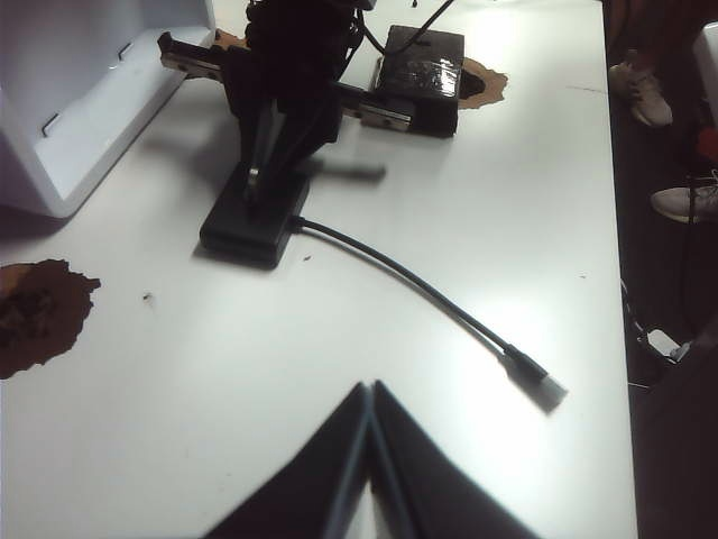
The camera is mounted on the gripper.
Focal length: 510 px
* **point column 411, row 464 distance from viewpoint (cm):** 7.0
* **depth to the box at column 252, row 225 (cm):** 32.2
* **which nearer point column 293, row 221 vs point column 194, row 127:** point column 293, row 221
* **Euclidean the box at column 252, row 225–point column 523, row 202 (cm):** 19.5
* **camera-to-point column 355, row 177 distance (cm):** 38.0
* **point column 523, row 202 z-depth (cm):** 37.4
